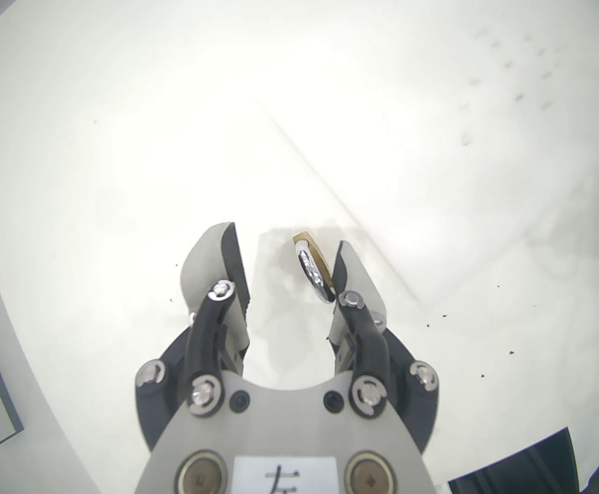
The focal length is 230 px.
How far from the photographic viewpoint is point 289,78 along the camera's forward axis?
0.16 meters

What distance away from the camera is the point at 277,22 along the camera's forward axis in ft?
0.51

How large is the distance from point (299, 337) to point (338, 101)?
0.578 feet

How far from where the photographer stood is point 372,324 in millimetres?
82

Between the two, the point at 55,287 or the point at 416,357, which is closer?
the point at 416,357

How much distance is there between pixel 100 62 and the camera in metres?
0.17

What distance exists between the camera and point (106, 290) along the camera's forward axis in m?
0.19

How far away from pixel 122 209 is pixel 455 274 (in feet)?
0.86

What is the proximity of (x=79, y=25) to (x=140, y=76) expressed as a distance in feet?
0.31

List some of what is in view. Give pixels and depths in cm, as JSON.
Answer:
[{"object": "white table", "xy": [141, 116], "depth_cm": 17.1}]

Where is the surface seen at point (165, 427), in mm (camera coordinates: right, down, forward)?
(-35, 51, 59)

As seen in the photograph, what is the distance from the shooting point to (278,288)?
0.17m

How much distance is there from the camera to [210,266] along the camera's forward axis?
3.54 inches

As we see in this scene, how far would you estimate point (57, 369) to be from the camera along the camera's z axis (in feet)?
0.66

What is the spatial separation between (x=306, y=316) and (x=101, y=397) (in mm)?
212

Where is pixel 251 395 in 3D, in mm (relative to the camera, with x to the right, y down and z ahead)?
(-11, 41, 60)

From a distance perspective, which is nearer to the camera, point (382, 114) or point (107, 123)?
point (382, 114)
